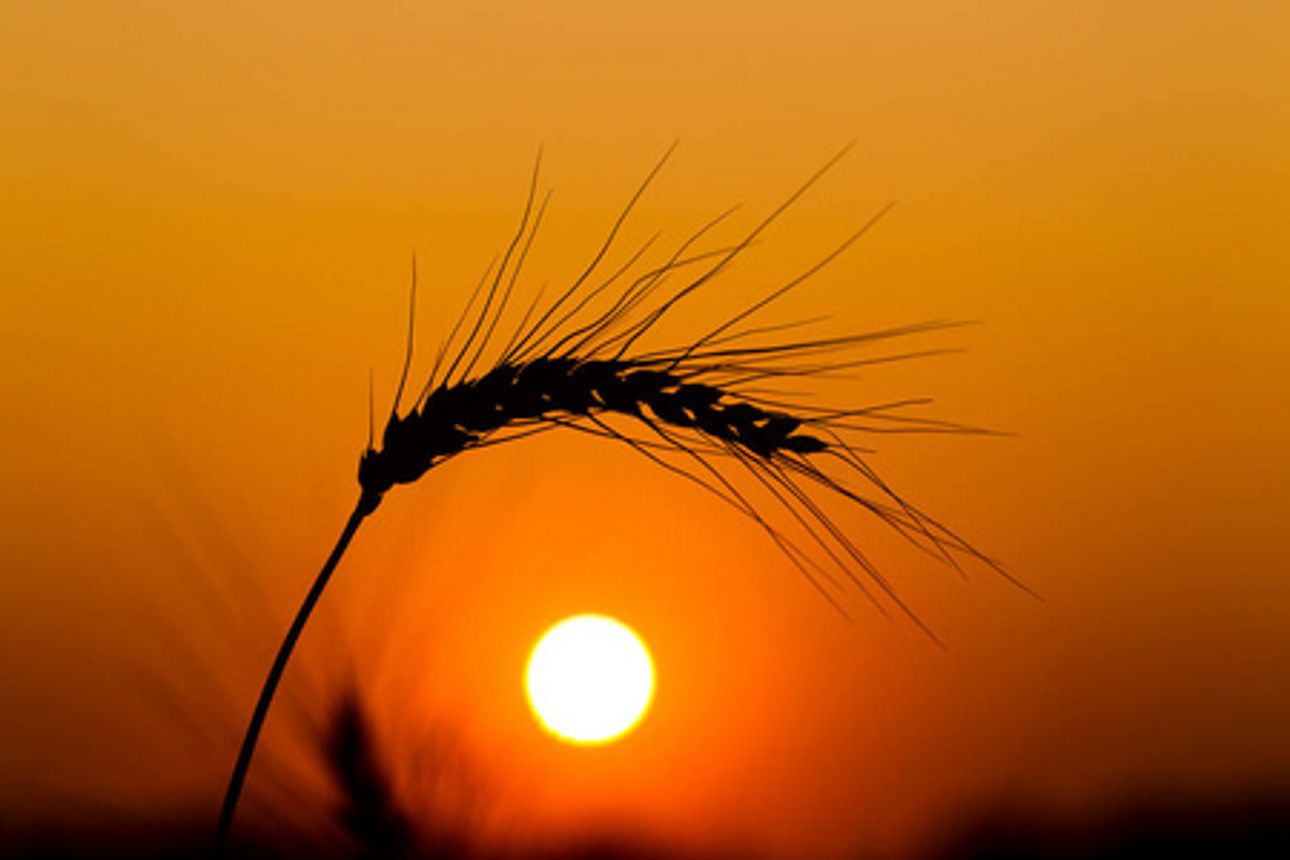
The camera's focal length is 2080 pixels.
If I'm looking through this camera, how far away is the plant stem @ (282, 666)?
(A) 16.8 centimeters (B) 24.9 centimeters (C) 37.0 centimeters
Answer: C
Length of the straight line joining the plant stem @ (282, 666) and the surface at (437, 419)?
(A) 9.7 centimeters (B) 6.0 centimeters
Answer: B
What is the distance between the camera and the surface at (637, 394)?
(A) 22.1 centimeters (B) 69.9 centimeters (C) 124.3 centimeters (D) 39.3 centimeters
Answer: D
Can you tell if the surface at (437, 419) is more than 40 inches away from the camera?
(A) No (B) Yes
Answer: A
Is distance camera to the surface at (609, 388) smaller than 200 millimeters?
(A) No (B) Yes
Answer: A
